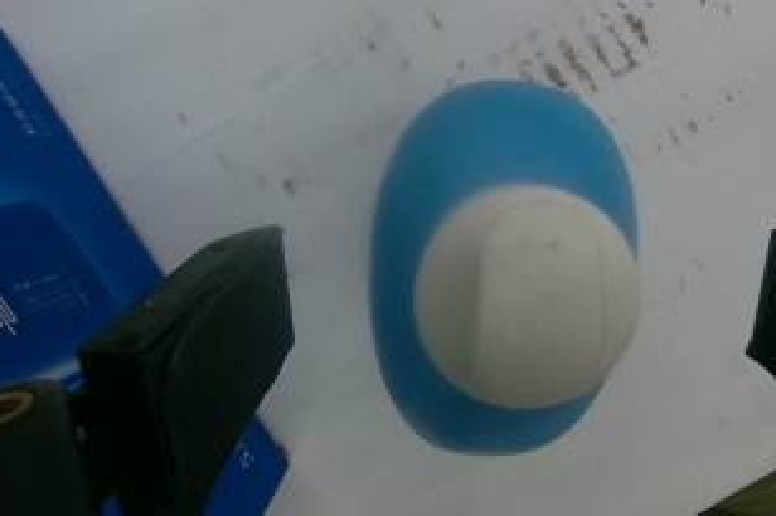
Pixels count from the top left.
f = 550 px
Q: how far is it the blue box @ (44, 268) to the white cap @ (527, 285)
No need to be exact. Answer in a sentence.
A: The direct distance between the blue box @ (44, 268) and the white cap @ (527, 285) works out to 201 millimetres.
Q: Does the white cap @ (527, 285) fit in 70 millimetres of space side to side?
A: Yes
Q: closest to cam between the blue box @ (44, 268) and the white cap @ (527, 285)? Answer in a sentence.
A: When the blue box @ (44, 268) and the white cap @ (527, 285) are compared by distance to the camera, the closer is the white cap.
